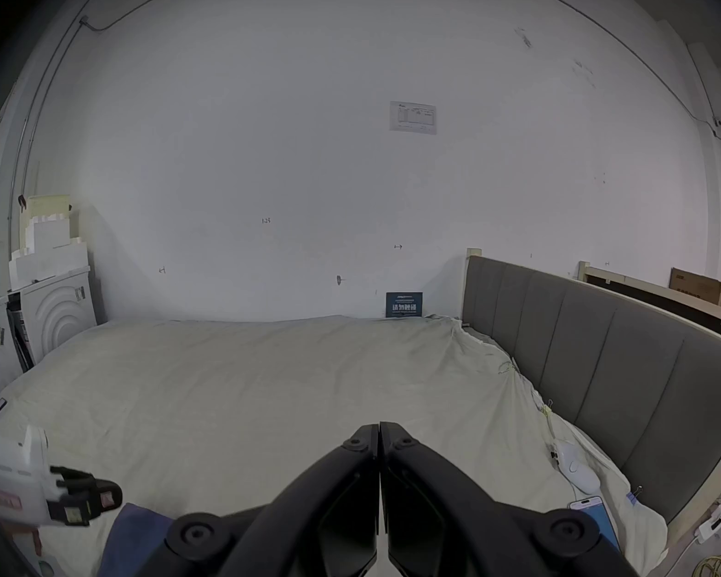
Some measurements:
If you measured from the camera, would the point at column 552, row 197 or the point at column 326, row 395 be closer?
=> The point at column 326, row 395 is nearer.
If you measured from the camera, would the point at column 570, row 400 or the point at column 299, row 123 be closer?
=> The point at column 570, row 400 is nearer.
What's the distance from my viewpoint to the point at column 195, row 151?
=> 106.5 centimeters from the camera.
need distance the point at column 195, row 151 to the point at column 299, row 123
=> They're about 55.6 centimeters apart.
